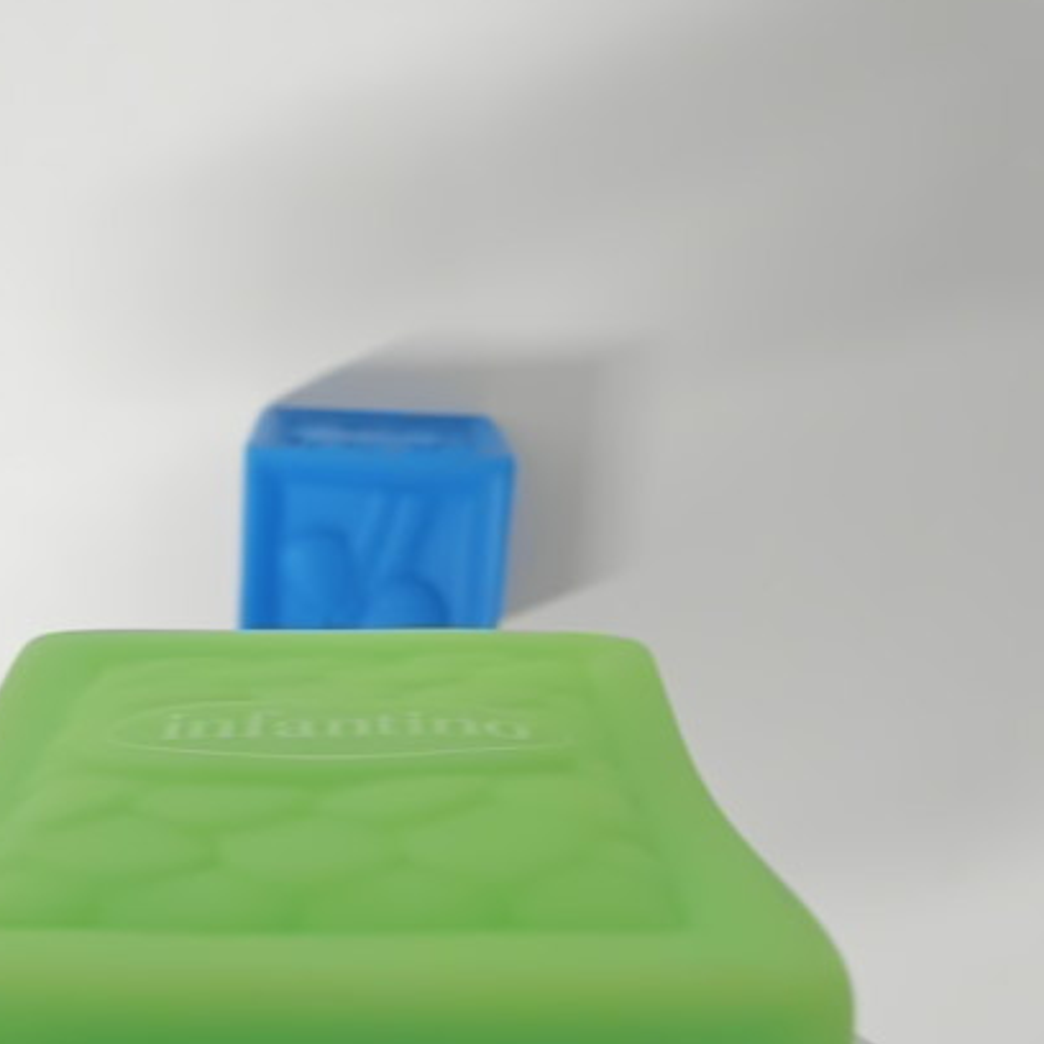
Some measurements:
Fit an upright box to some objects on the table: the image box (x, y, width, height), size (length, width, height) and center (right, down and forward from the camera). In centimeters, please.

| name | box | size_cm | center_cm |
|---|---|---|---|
| blue block | [241, 407, 273, 222] | [5.1, 3.9, 5.1] | [-3.2, -0.3, 27.8] |

